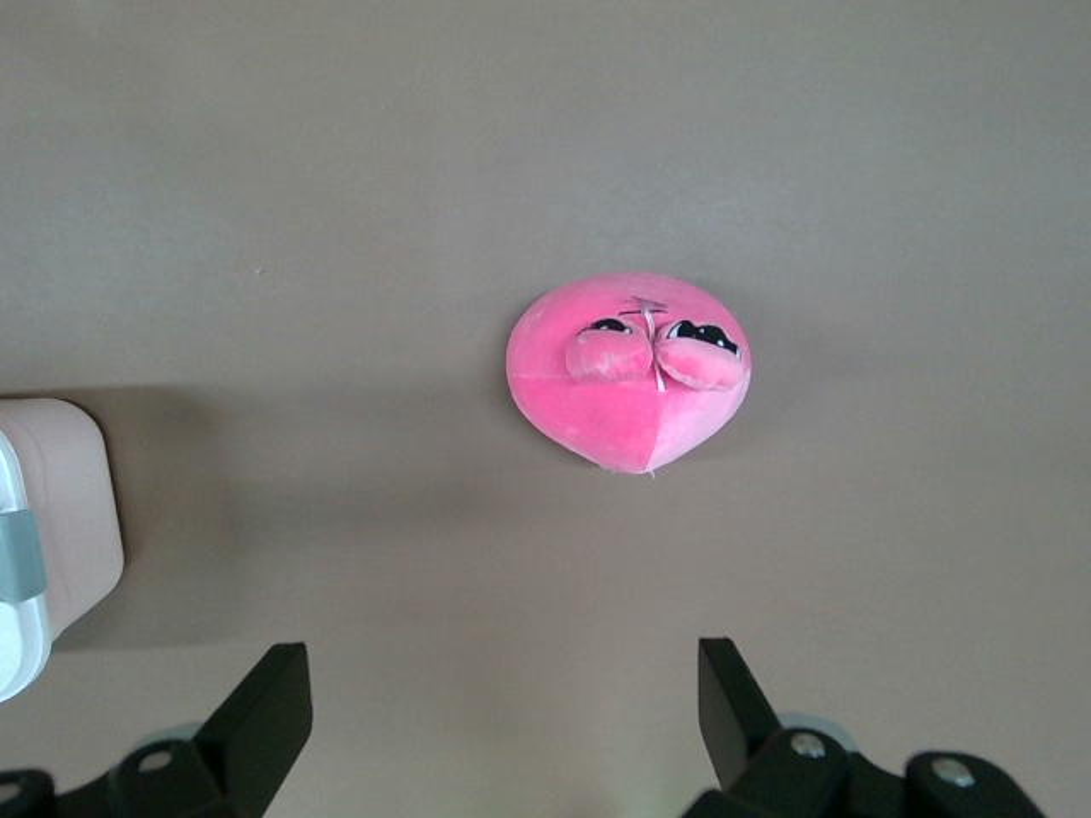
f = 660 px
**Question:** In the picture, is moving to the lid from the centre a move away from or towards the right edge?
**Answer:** Away from.

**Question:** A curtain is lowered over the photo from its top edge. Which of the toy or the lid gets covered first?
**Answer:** The toy.

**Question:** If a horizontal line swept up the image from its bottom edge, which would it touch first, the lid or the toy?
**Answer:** The lid.

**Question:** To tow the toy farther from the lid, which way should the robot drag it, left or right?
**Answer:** Right.

